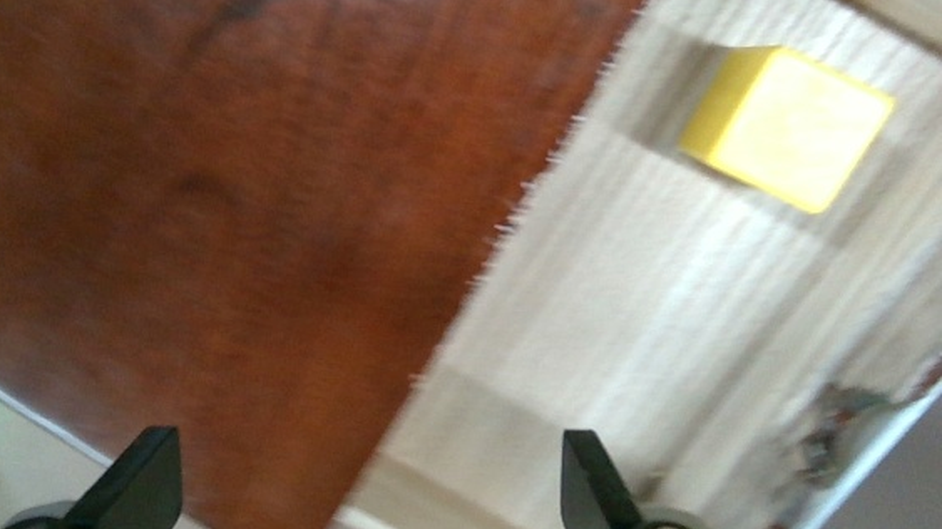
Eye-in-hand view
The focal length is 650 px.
Question: The block at (783, 123) less wide than 3 centimetres?
Answer: Nope.

Question: Checking: how far is the block at (783, 123) from my camera right now? (in cm) Just the number.
Answer: 24.0

